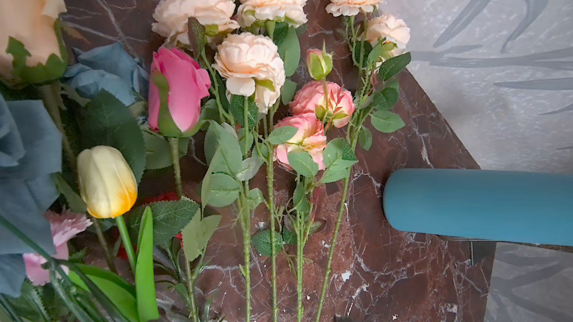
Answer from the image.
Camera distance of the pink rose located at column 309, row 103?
29.4 cm
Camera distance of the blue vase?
32.7 cm
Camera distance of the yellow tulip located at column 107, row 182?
16.1 cm
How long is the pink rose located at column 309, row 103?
6.9 cm
